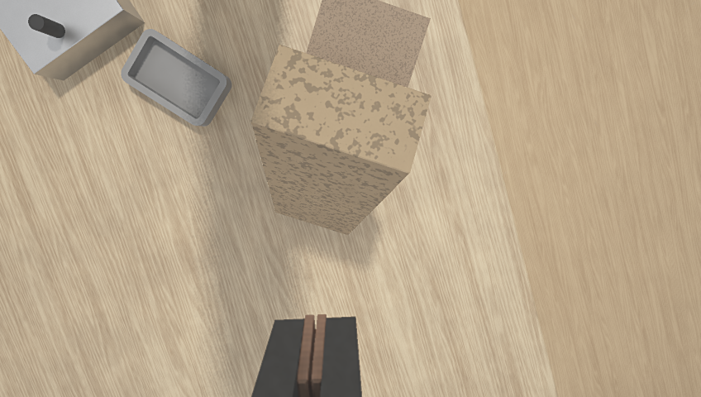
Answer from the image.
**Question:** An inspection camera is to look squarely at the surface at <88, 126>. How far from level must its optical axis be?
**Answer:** 90 deg

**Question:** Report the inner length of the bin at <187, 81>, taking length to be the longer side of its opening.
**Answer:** 0.073 metres

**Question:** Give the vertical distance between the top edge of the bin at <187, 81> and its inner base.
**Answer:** 0.013 metres

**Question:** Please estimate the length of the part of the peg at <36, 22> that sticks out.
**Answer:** 0.027 metres

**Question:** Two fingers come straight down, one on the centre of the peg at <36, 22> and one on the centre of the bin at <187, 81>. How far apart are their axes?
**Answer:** 0.093 metres

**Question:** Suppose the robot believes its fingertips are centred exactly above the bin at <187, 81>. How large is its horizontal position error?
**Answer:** 0.179 metres

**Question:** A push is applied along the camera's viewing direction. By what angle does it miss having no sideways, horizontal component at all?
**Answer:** 7 deg

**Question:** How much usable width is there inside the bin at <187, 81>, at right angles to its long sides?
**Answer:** 0.042 metres

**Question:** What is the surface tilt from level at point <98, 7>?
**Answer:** 0 deg

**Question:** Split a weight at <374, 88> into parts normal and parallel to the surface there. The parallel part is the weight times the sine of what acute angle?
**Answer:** 20 deg

